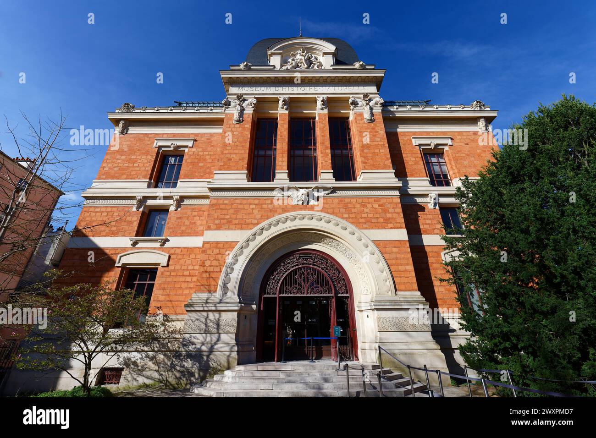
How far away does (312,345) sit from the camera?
1055 cm

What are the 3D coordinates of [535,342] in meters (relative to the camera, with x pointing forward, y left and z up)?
(7.48, -6.96, -3.61)

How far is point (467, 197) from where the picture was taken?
36.5ft

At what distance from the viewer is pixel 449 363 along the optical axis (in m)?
10.2

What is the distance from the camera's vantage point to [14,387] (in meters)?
9.60

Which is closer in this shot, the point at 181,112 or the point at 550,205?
the point at 550,205

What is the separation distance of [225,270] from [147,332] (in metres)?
3.43

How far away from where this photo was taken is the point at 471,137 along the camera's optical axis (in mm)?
15234

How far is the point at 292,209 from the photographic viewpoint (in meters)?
11.9

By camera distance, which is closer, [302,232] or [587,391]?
[587,391]

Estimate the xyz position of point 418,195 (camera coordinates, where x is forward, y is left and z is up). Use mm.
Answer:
(13195, -6238, 1219)

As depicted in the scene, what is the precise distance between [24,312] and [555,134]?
2022 centimetres

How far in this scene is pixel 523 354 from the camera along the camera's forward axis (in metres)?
7.69

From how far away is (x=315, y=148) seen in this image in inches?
568

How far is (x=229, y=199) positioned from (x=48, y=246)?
10952 mm

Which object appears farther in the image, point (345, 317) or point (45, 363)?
point (345, 317)

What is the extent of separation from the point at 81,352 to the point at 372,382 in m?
9.24

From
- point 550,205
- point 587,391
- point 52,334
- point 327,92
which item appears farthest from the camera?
point 327,92

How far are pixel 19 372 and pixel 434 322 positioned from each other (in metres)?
16.5

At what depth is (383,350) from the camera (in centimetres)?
919

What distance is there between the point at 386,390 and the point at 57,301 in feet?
42.9

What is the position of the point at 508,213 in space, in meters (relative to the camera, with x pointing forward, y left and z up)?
(8.85, -7.30, 0.18)

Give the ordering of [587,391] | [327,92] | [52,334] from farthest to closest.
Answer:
[327,92], [52,334], [587,391]
